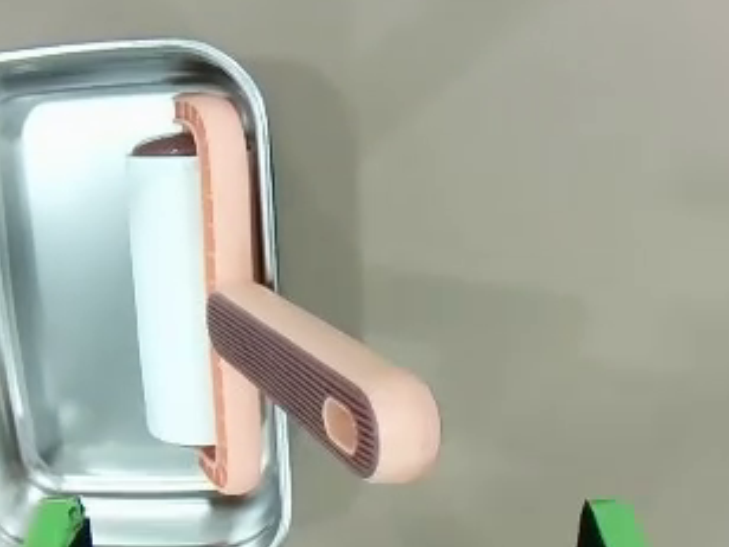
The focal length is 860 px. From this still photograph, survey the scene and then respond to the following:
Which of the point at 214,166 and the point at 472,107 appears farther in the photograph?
the point at 472,107

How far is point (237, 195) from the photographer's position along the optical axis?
258 millimetres

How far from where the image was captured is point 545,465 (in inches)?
13.43

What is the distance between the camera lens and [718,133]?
31.2 centimetres

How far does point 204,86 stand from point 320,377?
15.4 centimetres

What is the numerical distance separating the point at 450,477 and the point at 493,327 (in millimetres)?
65

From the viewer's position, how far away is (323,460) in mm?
339

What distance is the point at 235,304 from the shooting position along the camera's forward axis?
0.787ft

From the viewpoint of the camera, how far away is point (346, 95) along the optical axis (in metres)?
0.31

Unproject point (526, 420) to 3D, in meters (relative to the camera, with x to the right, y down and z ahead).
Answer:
(0.065, 0.059, 0.337)

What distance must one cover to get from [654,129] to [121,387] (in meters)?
0.23

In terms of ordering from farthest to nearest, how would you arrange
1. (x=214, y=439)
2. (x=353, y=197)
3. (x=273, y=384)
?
(x=353, y=197) → (x=214, y=439) → (x=273, y=384)

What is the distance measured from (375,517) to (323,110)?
165 millimetres

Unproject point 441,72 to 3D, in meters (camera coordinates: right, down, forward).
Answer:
(0.028, -0.073, 0.306)

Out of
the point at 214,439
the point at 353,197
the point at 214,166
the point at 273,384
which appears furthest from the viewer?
the point at 353,197

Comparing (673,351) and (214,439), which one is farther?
(673,351)

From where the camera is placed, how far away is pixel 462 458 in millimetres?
340

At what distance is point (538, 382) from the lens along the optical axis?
33.3 cm

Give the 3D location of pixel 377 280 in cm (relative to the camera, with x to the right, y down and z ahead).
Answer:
(0.5, 0.3, 32.3)

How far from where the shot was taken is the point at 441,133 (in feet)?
1.02

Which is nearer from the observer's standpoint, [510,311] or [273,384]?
[273,384]

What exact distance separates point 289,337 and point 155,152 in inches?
3.88
